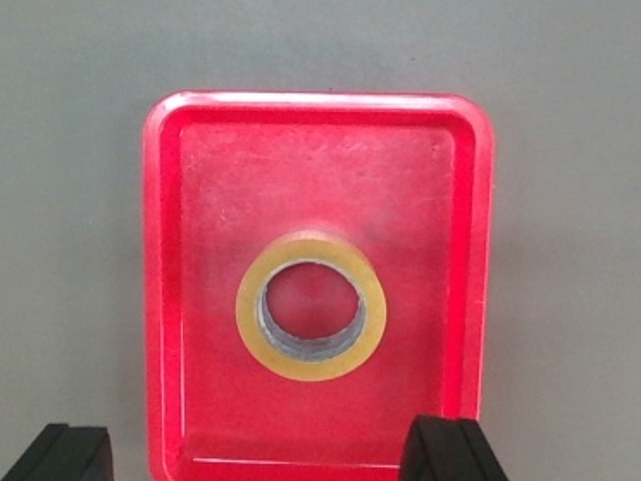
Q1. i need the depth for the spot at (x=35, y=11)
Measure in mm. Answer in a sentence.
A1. Its depth is about 517 mm.

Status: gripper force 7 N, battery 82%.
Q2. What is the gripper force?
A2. The gripper force is 7 N.

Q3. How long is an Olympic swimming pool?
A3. An Olympic swimming pool is 50 meters long.

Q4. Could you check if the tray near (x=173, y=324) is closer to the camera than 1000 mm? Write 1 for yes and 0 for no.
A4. 1

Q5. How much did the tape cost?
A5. Can't tell from the photo

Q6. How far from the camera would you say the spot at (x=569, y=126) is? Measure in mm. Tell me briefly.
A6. Roughly 525 mm.

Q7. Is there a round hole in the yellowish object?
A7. Yes, it is ring-shaped with an open center.

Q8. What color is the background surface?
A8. Plain grey

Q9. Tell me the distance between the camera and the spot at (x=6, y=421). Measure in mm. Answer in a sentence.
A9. I'd say 571 mm.

